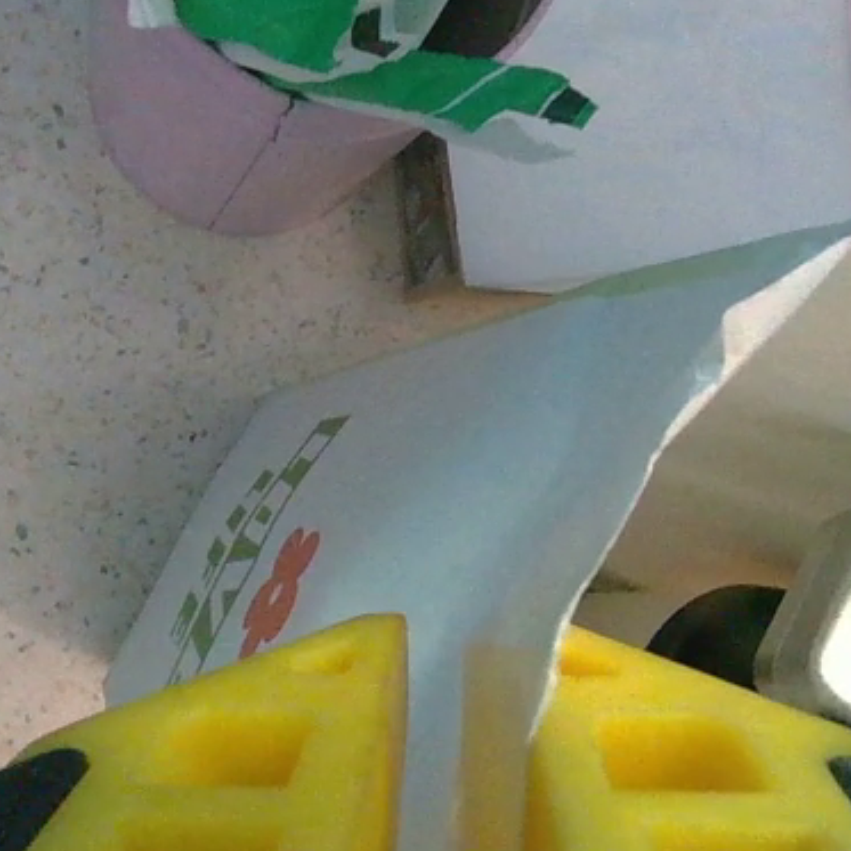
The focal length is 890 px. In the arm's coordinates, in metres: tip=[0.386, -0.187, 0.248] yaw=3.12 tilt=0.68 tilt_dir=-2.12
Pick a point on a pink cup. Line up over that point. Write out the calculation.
Pink cup: at (238, 156)
Going straight down, the gripper lands at: (454, 662)
Error right in the picture ≈ -0.006 m
Error up in the picture ≈ 0.089 m
Picture right, in the arm's axes = (cos(yaw), sin(yaw)) = (cos(3.12), sin(3.12)) = (-1.000, 0.022)
Picture up, in the arm's axes = (-sin(yaw), cos(yaw)) = (-0.022, -1.000)
Move = error right × picture right + error up × picture up = -0.006 × (-1.000, 0.022) + 0.089 × (-0.022, -1.000) = (0.004, -0.089) m
Target = tip + move = (0.386, -0.187) + (0.004, -0.089) = (0.390, -0.276) m
Distance to move = √(0.004² + (-0.089)²) = 0.089 m
Lined up already (within 0.02 m)? 0.089 ≥ 0.02, so no
